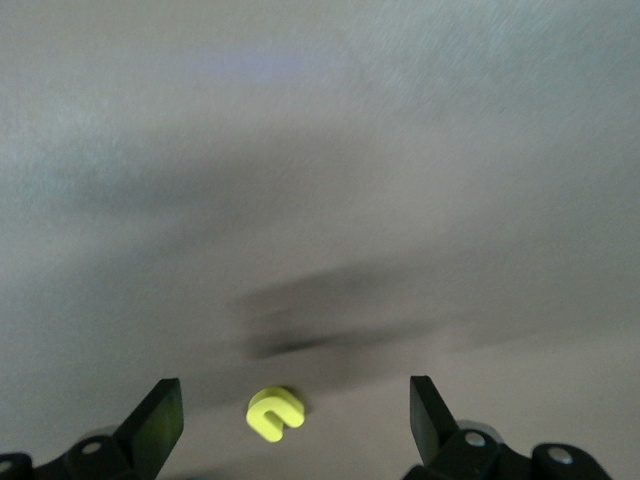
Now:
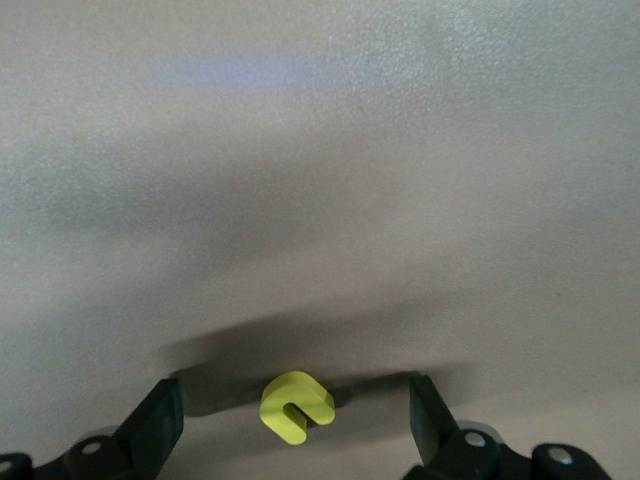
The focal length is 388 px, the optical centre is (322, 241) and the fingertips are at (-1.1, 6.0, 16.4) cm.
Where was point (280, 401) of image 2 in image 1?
[262, 408]
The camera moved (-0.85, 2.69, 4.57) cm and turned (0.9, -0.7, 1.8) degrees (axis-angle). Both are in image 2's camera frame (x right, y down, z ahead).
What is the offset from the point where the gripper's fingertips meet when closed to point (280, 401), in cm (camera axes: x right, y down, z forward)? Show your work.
Same point in image 1: (262, 408)
Lens distortion: small
Corrected for the turn = (262, 408) rotated by (-0.9, 0.7, -1.8) degrees = (272, 417)
Shift in y = 417 − 401 = 16 px
Pixels from centre = 417 − 241 = 176 px
Depth = (focal length × move down − pixels from centre × move ahead) / shift = (388 × 2.69 − 176 × 4.57) / 16 = (1043.72 − 804.32) / 16 = 239.4 / 16 = 15.0 cm
Right of the camera = (x − centre x) × depth / focal length = (280 − 322) × 15.0 / 388 = -1.6 cm
Down from the camera = (y − centre y) × depth / focal length = (401 − 241) × 15.0 / 388 = 6.2 cm
Offset = (right, down, depth) − fingertips = (-1.6, 6.2, 15.0) − (-1.1, 6.0, 16.4) = (-0.5, 0.2, -1.4) cm
Between the fingers? yes
